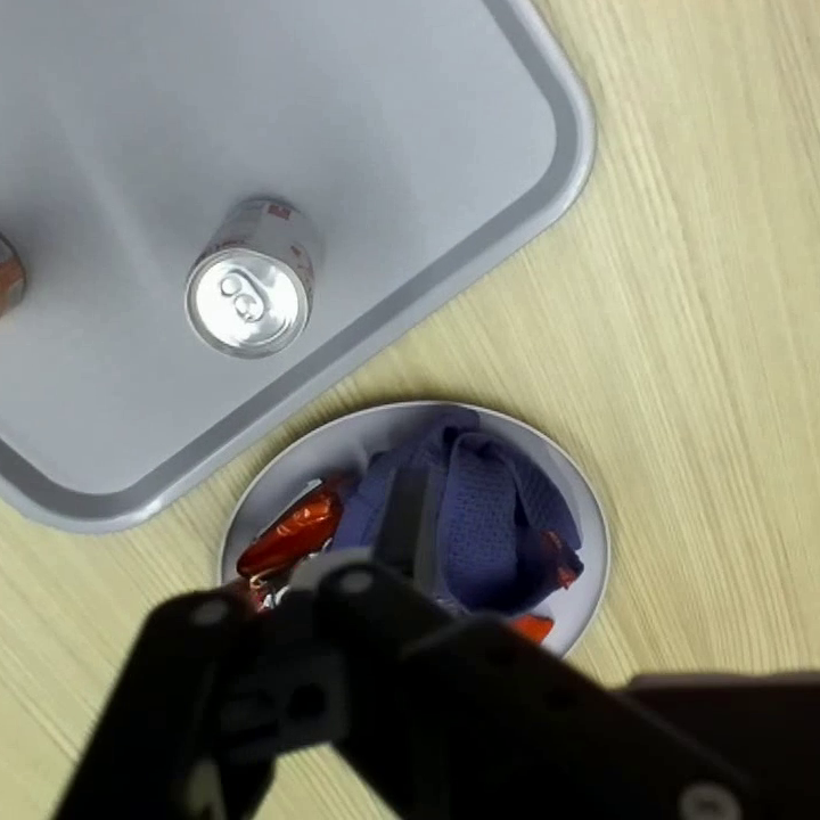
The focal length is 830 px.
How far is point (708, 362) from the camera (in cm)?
55.1
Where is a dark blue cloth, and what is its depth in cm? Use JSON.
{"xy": [507, 536], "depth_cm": 49.3}
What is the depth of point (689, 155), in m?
0.49
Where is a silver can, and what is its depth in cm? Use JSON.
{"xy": [248, 286], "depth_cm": 37.5}
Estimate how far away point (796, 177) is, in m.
0.51
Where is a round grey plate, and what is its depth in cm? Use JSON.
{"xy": [339, 445], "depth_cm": 52.6}
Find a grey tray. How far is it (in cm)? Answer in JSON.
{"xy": [76, 121], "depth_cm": 43.1}
